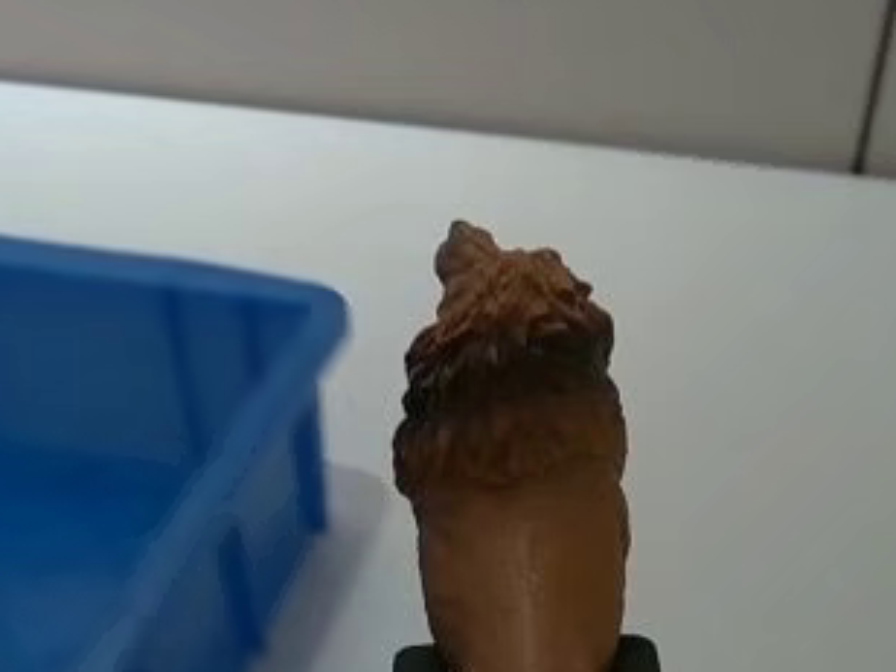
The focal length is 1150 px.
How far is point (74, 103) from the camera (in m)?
0.579
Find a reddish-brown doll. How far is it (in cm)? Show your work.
Pixel: (513, 516)
Endpoints: (420, 570), (626, 563)
Size in the image = √((626 - 420)² + (570 - 563)²) = 206 px
True size ≈ 2.9 cm
Distance from the camera = focal length · true size / size in the image = 1150 · 2.9 / 206 = 16.2 cm
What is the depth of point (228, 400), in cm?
33.7
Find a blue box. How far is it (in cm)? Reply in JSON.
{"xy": [36, 257], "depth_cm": 32.9}
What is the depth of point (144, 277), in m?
0.320
